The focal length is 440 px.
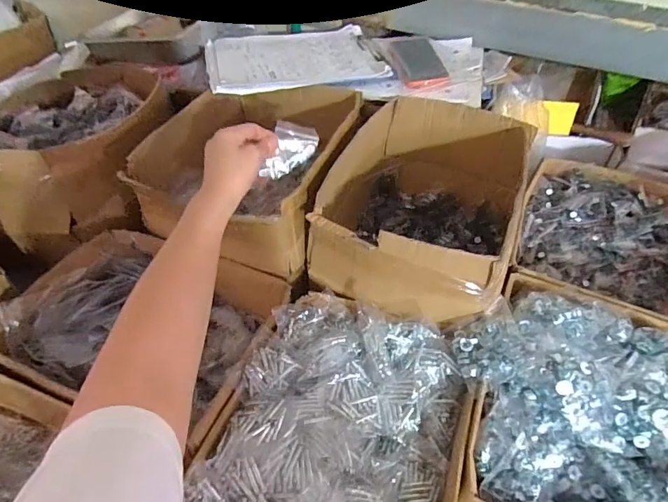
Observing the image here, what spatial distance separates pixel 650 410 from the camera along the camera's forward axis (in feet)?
1.539

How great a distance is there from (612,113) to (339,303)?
83.5 centimetres

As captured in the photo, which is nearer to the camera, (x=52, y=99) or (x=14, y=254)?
(x=14, y=254)

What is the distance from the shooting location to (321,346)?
51.7 centimetres

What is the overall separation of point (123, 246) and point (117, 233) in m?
0.027

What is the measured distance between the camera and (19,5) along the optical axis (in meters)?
1.226

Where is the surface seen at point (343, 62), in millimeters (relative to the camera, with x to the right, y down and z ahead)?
(17, -331, 771)

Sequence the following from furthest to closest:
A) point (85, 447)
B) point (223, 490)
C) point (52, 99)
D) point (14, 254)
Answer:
point (52, 99), point (14, 254), point (223, 490), point (85, 447)

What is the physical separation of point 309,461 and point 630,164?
0.874m

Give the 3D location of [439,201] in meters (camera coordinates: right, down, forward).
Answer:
(0.192, -0.090, 0.797)

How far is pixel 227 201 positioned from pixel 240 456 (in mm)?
266

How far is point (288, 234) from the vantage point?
56.2 cm

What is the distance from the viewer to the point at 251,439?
0.440 metres

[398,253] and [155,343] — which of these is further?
[398,253]

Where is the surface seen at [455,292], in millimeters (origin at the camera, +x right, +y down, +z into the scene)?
(142, 49, 511)

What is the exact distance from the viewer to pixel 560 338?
1.658 feet

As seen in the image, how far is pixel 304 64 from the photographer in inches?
30.11

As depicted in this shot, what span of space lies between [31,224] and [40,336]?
0.194m

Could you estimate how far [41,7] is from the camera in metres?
1.256

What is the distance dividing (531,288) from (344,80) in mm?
445

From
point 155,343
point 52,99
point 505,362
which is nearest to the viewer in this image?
point 155,343

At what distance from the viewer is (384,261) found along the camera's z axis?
52.6 centimetres

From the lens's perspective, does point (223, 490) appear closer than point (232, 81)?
Yes
